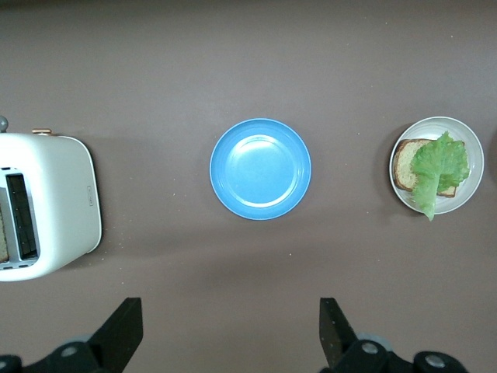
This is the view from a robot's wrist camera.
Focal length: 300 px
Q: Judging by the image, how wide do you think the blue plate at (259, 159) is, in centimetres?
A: 19.9 cm.
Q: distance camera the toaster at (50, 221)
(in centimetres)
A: 44.7 cm.
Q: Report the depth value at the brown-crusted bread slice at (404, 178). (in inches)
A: 23.8 in.
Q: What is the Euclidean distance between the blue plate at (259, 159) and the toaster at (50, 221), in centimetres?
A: 36.9 cm.
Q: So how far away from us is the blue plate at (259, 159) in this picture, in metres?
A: 0.601 m.
